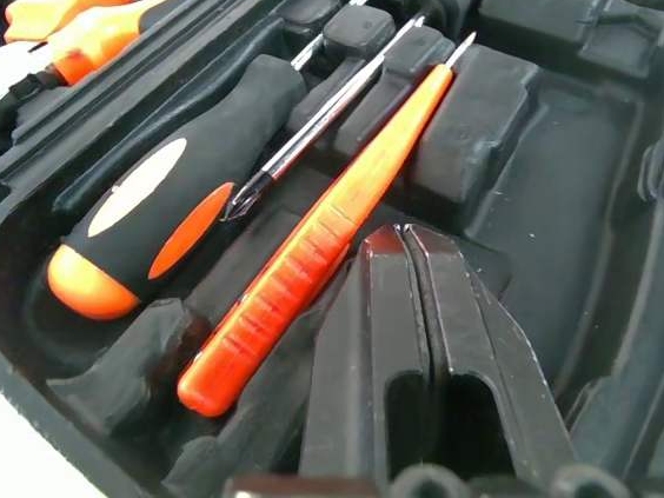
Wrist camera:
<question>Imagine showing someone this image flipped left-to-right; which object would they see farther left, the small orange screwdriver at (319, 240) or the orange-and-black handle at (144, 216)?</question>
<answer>The small orange screwdriver.</answer>
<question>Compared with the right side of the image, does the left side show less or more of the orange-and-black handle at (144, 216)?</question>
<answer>More.</answer>
